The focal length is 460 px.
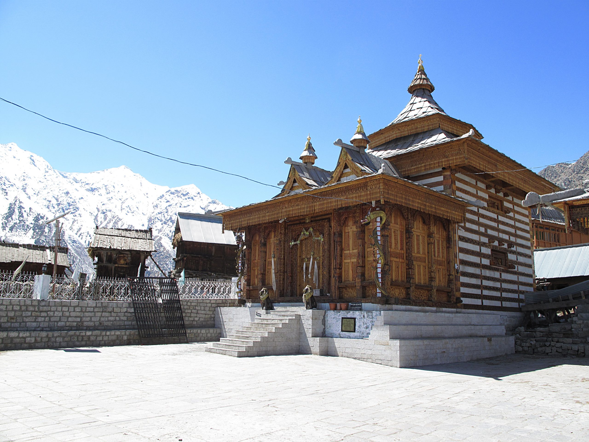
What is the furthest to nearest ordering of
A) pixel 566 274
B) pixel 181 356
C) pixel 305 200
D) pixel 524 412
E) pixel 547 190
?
pixel 566 274
pixel 547 190
pixel 305 200
pixel 181 356
pixel 524 412

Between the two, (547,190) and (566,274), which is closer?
(547,190)

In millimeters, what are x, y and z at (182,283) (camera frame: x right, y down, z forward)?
(-6660, 3689, 27375)

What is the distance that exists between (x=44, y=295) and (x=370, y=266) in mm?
11093

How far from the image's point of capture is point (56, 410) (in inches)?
258

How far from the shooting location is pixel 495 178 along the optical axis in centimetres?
1939

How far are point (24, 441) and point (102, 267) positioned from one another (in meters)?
32.2

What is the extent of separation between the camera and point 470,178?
18.8m

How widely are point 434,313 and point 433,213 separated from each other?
132 inches

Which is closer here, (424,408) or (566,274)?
(424,408)

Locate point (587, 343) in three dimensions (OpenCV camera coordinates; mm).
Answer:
(10295, 4290, 16141)

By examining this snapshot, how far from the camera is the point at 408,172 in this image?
18.8 meters

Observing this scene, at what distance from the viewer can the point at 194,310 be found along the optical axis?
1914 cm

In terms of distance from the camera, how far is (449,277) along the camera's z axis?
16.9 m

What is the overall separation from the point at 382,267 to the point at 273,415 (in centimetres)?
856

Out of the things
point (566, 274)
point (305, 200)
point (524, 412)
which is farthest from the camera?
point (566, 274)

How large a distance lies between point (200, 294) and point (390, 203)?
9.73 meters

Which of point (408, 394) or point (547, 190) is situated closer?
point (408, 394)

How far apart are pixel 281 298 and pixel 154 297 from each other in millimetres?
5209

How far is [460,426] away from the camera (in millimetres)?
6301

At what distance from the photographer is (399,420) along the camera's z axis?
6516 mm

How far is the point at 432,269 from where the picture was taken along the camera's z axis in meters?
16.2

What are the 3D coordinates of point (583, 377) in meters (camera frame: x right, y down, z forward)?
(7.38, 3.99, 11.74)
